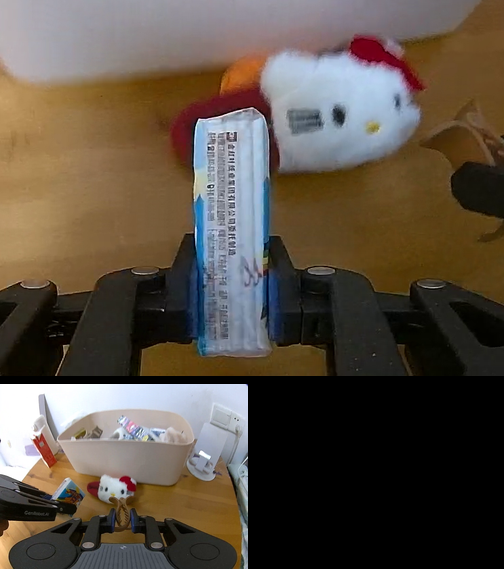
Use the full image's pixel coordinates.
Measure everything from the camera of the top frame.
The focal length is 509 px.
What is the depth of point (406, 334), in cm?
8.7
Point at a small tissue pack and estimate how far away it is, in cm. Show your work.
Location: (233, 220)
Edge pixels: (195, 233), (268, 232)
Size in the image = √((268 - 195)² + (233 - 232)²) = 73 px
Real size ≈ 1.8 cm
Depth = focal length × real size / size in the image = 509 × 1.8 / 73 = 12.6 cm
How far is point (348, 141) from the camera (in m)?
0.189
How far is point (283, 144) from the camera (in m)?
0.190
